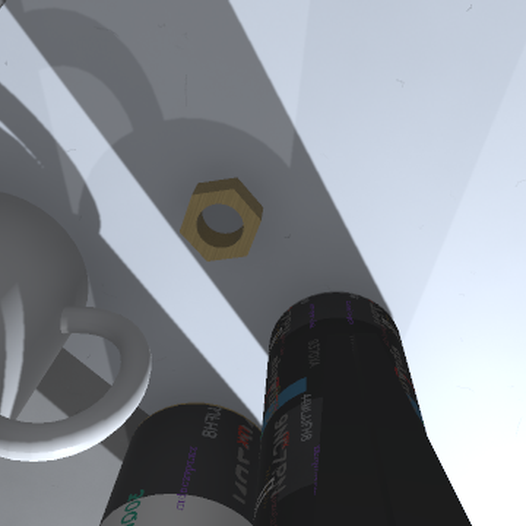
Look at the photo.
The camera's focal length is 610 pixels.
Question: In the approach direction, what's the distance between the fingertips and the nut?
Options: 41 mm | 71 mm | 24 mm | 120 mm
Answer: 120 mm

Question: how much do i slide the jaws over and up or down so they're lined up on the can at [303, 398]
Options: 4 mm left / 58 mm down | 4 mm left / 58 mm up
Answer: 4 mm left / 58 mm down

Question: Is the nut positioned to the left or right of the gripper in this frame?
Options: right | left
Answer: left

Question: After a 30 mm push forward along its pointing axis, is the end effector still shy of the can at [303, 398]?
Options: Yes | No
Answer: Yes

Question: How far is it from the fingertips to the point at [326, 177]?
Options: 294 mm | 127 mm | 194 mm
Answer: 127 mm

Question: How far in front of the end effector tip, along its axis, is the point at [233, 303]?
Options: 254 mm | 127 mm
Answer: 127 mm

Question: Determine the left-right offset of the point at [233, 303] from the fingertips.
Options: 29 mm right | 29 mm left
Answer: 29 mm left

